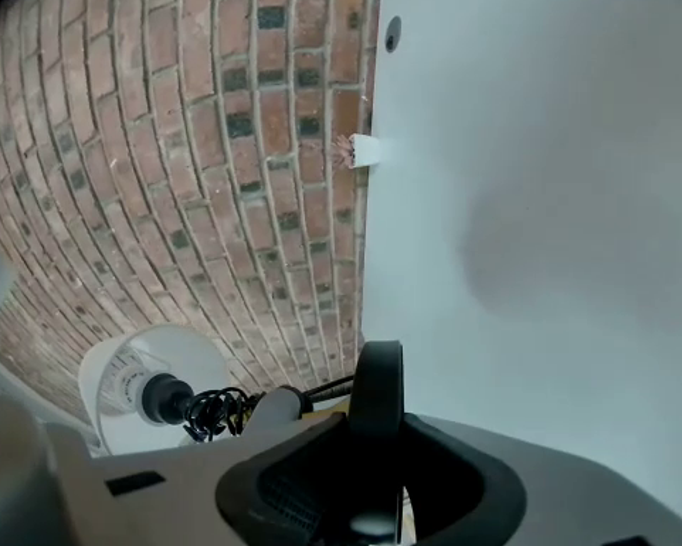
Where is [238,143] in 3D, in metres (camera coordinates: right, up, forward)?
(-0.181, 0.229, 0.347)

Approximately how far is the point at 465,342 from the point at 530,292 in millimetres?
108

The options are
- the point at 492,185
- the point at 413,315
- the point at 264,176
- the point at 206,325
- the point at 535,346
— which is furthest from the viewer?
the point at 206,325

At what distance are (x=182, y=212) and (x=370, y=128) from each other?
39.3 cm

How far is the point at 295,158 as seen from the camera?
15.13 inches

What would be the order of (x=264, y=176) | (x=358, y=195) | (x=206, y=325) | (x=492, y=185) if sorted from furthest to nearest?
(x=206, y=325) > (x=358, y=195) > (x=264, y=176) > (x=492, y=185)

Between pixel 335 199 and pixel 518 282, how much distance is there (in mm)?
375

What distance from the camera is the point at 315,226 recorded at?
472 millimetres

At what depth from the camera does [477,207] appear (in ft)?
0.588

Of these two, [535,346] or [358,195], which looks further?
[358,195]

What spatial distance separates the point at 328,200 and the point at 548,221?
38.8 centimetres

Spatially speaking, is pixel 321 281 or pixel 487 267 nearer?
pixel 487 267

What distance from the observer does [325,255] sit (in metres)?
0.521

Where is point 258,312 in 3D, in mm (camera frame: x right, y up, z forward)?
(-228, -105, 574)

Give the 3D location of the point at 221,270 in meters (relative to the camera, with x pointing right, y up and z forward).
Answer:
(-0.276, 0.012, 0.477)

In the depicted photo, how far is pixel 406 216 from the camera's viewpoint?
311 millimetres

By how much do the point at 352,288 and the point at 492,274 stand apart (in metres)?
0.444

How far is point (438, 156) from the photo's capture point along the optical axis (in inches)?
8.48

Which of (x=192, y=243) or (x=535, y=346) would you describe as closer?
(x=535, y=346)

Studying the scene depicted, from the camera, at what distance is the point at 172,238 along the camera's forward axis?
1.332 feet

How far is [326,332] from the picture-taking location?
68.7cm

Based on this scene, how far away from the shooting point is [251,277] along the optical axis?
50.8 cm

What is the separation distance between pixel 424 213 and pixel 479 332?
0.533ft
